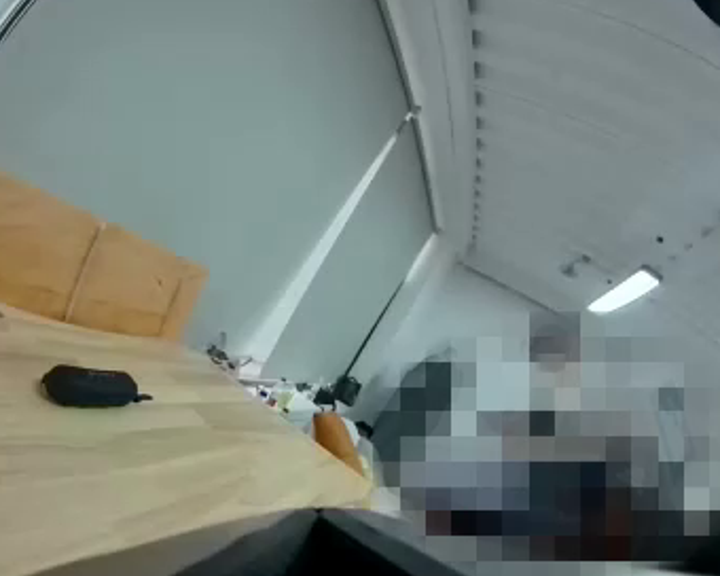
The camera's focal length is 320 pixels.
Would you say pixel [418, 234] or the case at [92, 386] is farther from the camera?
Pixel [418, 234].
what depth is pixel [306, 346] at
About 2.22 meters.
does pixel [329, 172] exceed 4 meters in distance from the camera
No.
Please tell me the depth of pixel [62, 526] as seen from the camera.
About 0.17 meters.
For pixel [433, 98] and pixel [221, 128], which is farther from the camera?
Pixel [433, 98].
the depth at pixel [214, 274]?
About 1.27 meters.
How far is it from pixel [418, 234] over to the case at [92, 386]?
About 3.06 meters.
